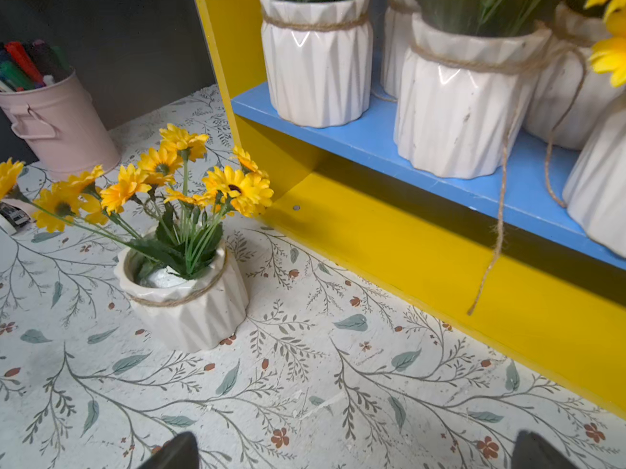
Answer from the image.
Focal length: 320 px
- the floor pot at <460, 108> lateral position vs fingertips: 6.0 centimetres right
- jaw tips to the sunflower pot at <319, 62> forward along the gripper's pointing direction: 22.9 centimetres
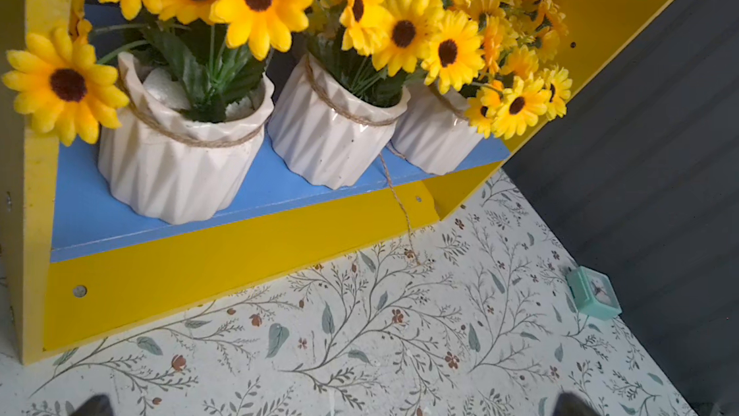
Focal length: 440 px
- jaw tips to the sunflower pot at <328, 133> forward along the gripper's pointing direction: 22.9 centimetres
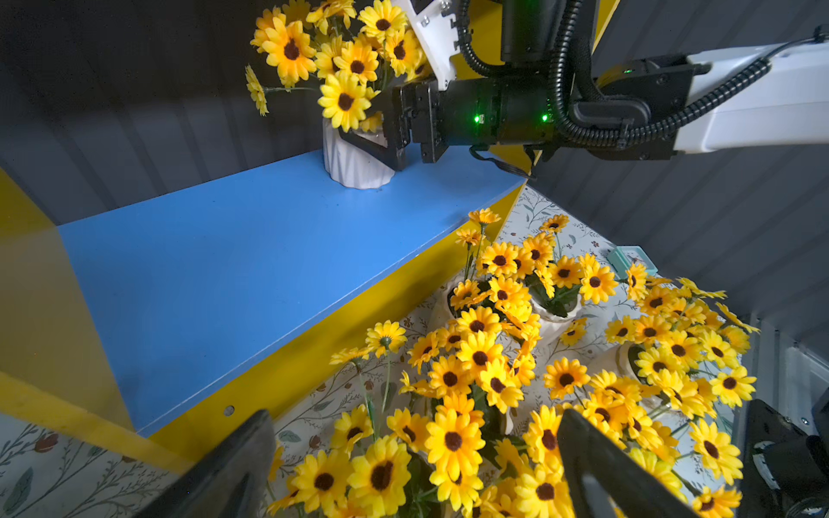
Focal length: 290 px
- jaw tips to the white sunflower pot at <352, 168> forward along the gripper's pointing direction: 27.4 centimetres
